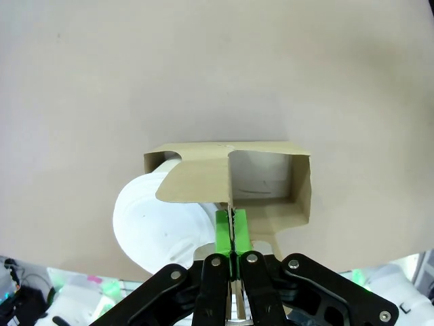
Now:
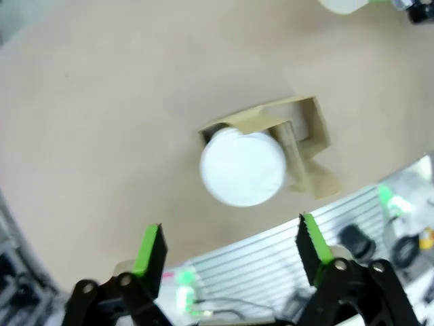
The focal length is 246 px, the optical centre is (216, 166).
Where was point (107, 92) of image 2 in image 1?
[85, 63]
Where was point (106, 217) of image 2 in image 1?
[43, 196]
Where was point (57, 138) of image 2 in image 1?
[26, 94]
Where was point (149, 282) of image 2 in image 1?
on the gripper
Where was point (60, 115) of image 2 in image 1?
[37, 71]
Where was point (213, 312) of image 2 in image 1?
out of view
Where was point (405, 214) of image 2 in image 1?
hidden
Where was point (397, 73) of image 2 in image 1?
[420, 153]
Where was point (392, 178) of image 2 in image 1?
[372, 267]
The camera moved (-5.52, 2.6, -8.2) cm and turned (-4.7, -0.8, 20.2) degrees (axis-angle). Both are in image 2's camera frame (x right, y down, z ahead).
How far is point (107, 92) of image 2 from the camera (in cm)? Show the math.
In image 1: (85, 63)
Lens distortion: too large to triangulate
Depth ≈ 40.8 cm
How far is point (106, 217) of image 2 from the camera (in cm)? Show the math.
In image 1: (43, 196)
Lens distortion: too large to triangulate
Depth ≈ 46.6 cm
